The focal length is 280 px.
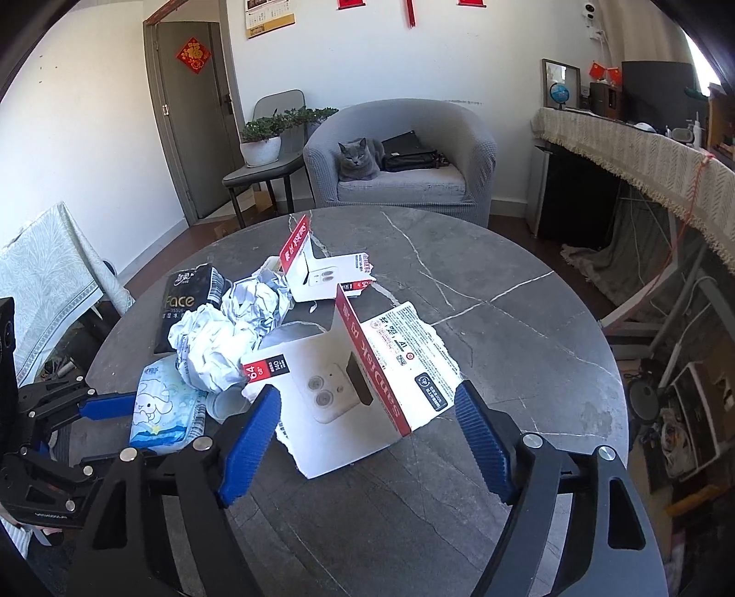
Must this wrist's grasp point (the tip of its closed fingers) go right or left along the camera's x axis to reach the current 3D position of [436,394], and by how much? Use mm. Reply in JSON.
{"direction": "right", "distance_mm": 37}

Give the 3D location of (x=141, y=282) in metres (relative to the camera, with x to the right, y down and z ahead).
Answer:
(-1.507, -0.183, 1.439)

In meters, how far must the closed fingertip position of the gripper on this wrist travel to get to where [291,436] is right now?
0.05

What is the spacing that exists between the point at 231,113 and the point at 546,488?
3141 mm

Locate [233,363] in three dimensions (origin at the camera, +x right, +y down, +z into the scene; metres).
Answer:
(-0.077, 0.031, 0.148)

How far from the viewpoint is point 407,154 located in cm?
103.7

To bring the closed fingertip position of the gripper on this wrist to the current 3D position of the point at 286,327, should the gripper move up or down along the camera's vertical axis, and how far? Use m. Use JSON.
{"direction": "up", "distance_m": 0.024}

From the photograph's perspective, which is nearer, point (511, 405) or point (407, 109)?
point (511, 405)

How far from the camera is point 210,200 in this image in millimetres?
2169

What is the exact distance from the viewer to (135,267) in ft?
5.17

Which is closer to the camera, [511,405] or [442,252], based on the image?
[511,405]

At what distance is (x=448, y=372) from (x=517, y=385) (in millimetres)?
44

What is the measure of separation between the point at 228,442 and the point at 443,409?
110mm

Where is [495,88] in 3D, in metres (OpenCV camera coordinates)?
(0.669, -1.144, 1.009)

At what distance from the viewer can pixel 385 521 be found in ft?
0.33

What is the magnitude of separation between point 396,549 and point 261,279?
184 millimetres

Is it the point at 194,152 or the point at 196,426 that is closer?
the point at 196,426

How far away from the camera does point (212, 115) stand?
73.44 inches

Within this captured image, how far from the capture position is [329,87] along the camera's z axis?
118.4cm

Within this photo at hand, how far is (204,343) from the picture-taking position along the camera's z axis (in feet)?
0.48

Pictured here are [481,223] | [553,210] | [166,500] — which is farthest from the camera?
[553,210]

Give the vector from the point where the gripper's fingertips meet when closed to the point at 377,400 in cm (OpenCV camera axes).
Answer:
(0.4, 0.9, 0.7)

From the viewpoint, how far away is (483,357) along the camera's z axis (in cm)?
16.6

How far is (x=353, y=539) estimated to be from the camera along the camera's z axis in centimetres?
9.6

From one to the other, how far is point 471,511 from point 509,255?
9.01 inches

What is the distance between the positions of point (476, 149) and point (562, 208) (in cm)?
68.5

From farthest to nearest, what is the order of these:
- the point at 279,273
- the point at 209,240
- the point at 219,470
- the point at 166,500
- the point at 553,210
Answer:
the point at 209,240
the point at 553,210
the point at 279,273
the point at 166,500
the point at 219,470
